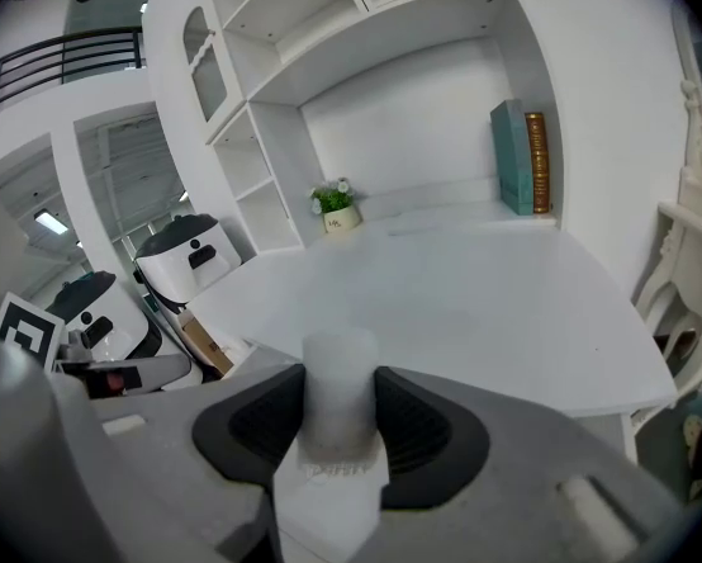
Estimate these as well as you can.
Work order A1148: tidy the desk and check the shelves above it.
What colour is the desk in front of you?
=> The desk is white.
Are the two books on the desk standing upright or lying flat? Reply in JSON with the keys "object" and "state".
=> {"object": "books", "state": "upright"}
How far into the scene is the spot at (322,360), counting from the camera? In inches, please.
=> 4.0 inches
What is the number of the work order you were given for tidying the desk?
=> The work order number is A1148.
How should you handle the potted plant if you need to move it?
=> Grip it gently by the pot and keep it level, so the leaves and flowers aren't crushed.
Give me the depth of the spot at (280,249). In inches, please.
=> 26.9 inches
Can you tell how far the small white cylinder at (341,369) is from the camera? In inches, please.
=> 3.9 inches
